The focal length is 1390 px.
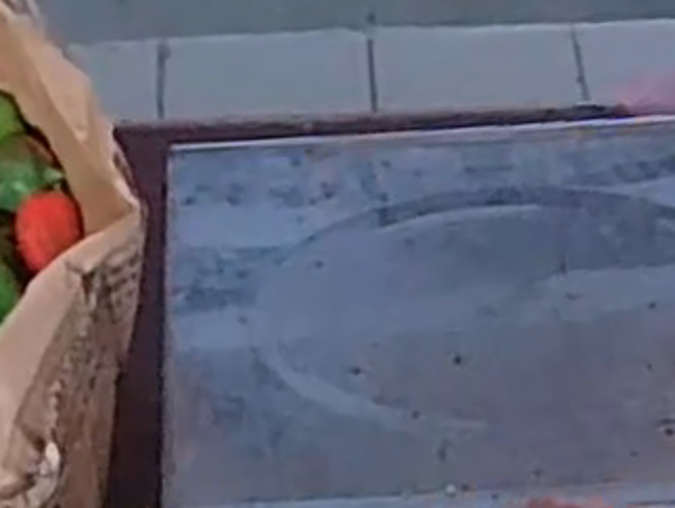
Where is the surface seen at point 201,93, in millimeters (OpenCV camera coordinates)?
(-134, -158, 1394)

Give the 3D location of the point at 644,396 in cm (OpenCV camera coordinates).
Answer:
(14.3, 6.6, 64.5)

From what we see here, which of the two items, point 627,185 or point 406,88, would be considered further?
point 406,88

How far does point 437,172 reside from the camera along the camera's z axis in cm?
72.7

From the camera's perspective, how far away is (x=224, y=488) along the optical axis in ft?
2.059

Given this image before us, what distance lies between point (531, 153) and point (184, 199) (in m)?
0.182

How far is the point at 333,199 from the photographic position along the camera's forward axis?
71.8 centimetres

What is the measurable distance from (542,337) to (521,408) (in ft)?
0.132

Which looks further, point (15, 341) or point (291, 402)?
point (291, 402)

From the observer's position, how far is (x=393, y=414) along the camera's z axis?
64.4 cm

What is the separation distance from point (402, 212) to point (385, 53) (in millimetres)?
732

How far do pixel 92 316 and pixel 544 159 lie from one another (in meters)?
0.269

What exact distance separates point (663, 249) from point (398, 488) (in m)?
0.187

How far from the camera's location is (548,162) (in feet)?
2.396

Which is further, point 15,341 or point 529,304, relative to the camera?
point 529,304

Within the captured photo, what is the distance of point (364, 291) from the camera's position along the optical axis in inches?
26.96

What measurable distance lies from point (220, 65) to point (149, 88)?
0.242 ft

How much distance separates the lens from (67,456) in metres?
0.558

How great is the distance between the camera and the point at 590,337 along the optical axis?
0.665 metres

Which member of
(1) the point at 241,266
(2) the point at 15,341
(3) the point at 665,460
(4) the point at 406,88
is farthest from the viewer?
(4) the point at 406,88

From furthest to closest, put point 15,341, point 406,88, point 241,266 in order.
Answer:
point 406,88 → point 241,266 → point 15,341

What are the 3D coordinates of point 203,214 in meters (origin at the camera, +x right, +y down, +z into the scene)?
(-0.068, -0.020, 0.713)

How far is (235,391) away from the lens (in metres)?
0.649
